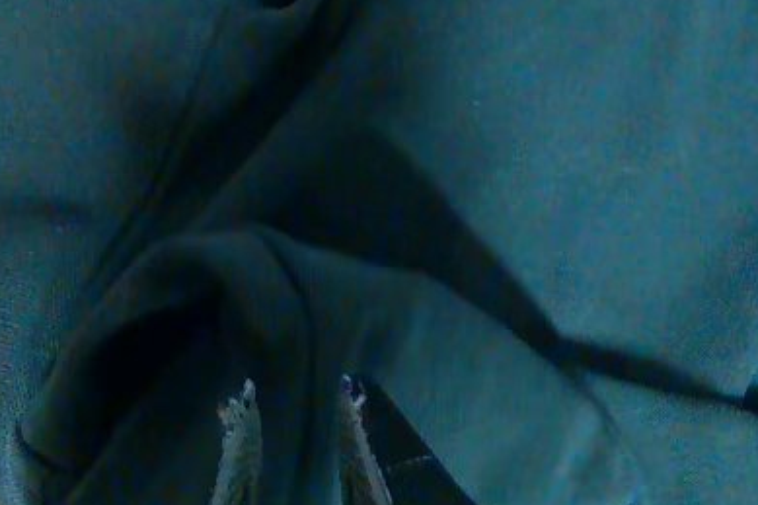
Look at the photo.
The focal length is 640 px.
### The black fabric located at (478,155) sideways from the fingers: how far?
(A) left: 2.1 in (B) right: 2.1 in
B

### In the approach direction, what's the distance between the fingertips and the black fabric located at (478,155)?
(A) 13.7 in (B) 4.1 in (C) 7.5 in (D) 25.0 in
B

